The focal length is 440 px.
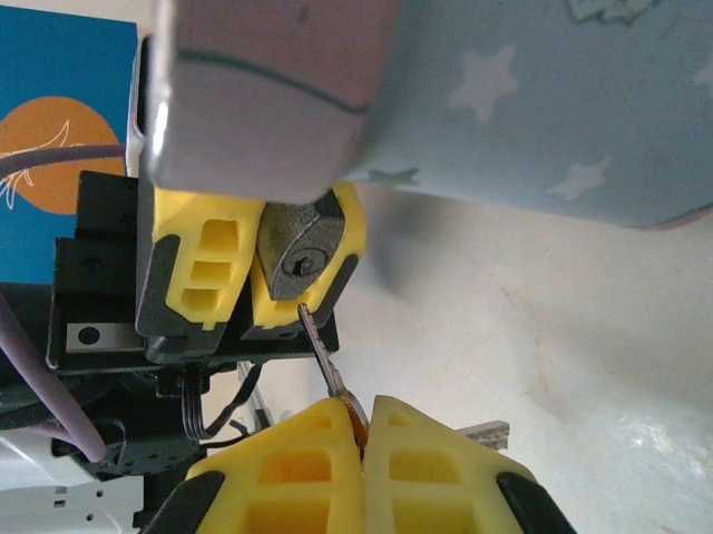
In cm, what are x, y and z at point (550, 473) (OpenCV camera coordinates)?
(5.2, 5.5, 11.4)

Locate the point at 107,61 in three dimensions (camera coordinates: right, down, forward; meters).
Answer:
(-0.345, -0.287, 0.606)

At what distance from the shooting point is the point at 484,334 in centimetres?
13.8

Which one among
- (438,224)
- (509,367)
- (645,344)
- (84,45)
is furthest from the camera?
(84,45)

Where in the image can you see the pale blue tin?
(535,100)

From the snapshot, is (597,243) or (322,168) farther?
(597,243)

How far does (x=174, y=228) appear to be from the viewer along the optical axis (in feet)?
0.338

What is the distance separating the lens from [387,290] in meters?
0.202

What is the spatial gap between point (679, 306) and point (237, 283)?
10.3cm

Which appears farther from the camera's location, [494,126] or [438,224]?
[438,224]

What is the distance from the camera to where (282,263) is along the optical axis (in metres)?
0.111

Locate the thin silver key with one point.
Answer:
(321,347)

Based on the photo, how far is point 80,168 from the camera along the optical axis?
0.620 metres

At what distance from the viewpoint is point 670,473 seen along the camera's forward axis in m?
0.086

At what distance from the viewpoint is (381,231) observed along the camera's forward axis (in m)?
0.203

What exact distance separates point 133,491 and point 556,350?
407 mm

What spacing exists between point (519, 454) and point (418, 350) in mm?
60

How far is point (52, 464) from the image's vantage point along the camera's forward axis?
23.8 cm

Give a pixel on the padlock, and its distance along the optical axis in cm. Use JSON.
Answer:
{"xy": [299, 258], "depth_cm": 11.1}

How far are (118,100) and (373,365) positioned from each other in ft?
1.974
